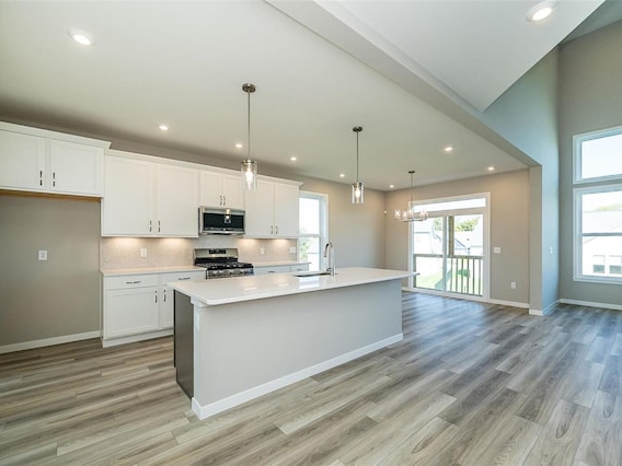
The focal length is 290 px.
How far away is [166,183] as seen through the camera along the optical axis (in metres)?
4.22

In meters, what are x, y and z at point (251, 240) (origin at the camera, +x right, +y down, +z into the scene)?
(-1.10, 0.13, 5.41)

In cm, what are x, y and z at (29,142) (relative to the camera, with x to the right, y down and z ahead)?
(-306, -98, 319)

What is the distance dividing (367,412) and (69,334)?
12.8 feet

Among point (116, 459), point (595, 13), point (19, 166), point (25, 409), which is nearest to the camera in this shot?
point (116, 459)

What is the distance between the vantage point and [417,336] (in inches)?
157

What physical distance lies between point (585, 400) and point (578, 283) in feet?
15.3

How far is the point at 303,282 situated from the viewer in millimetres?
2848

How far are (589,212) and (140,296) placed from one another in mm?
8110

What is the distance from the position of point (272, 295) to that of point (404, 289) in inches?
236

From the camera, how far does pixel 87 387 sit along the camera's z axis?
2.63 meters

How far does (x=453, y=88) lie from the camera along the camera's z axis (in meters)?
2.77

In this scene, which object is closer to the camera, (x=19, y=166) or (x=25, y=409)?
(x=25, y=409)

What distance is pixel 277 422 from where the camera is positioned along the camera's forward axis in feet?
6.97

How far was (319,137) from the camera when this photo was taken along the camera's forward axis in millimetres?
4003

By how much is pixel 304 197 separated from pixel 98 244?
152 inches

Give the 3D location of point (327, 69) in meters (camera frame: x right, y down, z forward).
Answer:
(0.15, -1.37, 2.44)

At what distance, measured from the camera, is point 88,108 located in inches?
124

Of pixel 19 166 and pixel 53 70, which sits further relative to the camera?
pixel 19 166

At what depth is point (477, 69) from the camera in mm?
2556

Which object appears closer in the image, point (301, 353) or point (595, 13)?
point (301, 353)

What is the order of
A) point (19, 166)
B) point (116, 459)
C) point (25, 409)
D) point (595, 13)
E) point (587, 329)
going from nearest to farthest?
point (116, 459), point (25, 409), point (19, 166), point (587, 329), point (595, 13)

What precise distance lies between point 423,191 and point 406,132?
3835 millimetres
